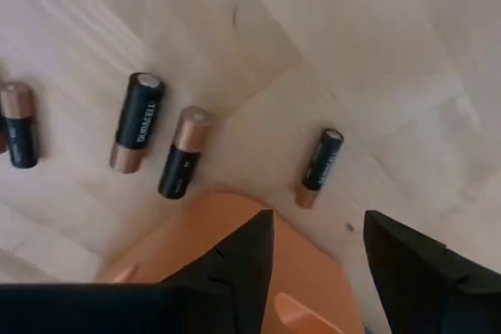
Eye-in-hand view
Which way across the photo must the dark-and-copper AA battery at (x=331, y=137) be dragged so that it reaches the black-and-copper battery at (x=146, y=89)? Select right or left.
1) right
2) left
2
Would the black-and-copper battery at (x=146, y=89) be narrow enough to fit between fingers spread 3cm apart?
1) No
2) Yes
2
